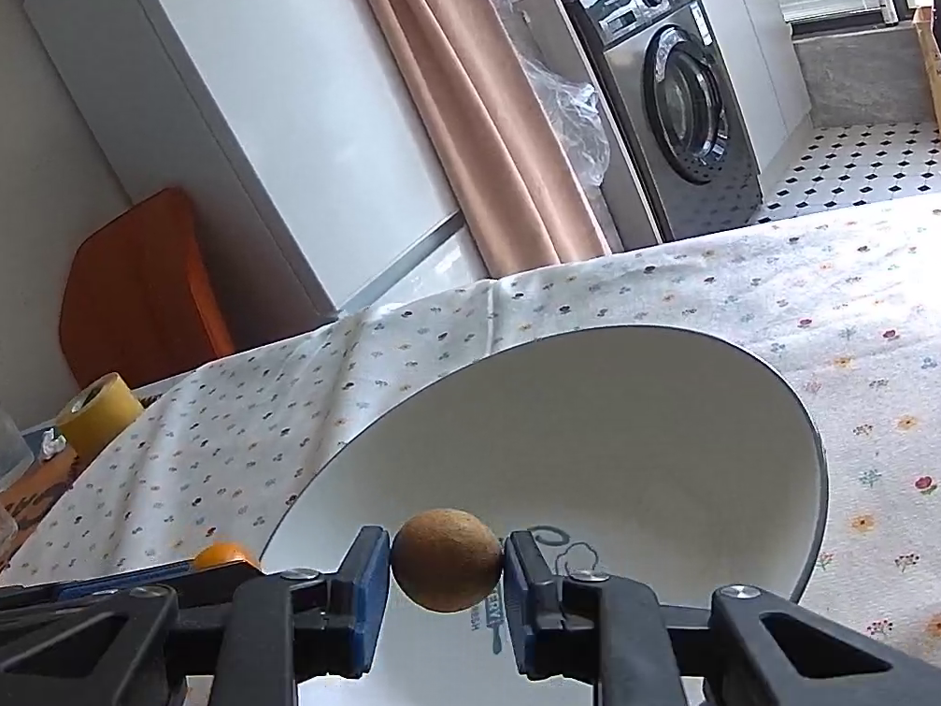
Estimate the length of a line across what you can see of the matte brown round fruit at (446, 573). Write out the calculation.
Real size ≈ 2.0 cm
Endpoints: (446, 509), (446, 612)
Size in pixels = 612 − 509 = 103 px
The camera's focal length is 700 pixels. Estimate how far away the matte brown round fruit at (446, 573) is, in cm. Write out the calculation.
Distance from the camera = focal length × real size ÷ size in pixels = 700 × 2.0 ÷ 103 = 13.6 cm
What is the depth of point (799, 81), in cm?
217.7
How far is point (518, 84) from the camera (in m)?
1.201
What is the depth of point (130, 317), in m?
1.198
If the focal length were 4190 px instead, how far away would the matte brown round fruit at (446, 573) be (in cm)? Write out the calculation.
Distance from the camera = focal length × real size ÷ size in pixels = 4190 × 2.0 ÷ 103 = 81.4 cm
